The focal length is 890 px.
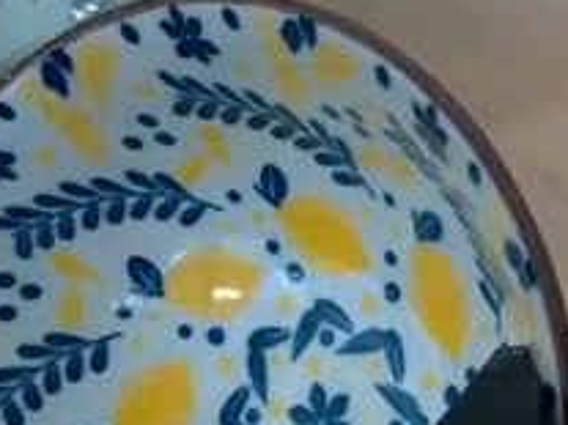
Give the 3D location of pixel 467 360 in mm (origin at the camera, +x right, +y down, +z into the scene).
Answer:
(29, 23, 134)

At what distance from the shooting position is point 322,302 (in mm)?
157

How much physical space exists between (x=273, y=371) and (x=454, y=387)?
0.120 feet

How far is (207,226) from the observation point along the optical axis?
16.6 cm

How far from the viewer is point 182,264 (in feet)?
0.55

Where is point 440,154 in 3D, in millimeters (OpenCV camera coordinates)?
(22, -8, 120)

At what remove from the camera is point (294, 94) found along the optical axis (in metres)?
0.14

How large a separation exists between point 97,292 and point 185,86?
44 mm

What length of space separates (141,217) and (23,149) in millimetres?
23

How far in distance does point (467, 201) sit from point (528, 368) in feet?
0.10

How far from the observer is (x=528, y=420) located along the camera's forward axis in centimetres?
7.9

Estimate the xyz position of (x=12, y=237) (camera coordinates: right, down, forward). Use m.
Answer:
(-0.047, 0.005, 0.170)

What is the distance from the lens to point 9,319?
0.561 feet

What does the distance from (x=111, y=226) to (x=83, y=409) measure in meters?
0.03

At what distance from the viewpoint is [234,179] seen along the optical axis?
16.1 cm

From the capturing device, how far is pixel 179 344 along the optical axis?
0.17 metres

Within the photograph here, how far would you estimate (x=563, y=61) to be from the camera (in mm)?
340
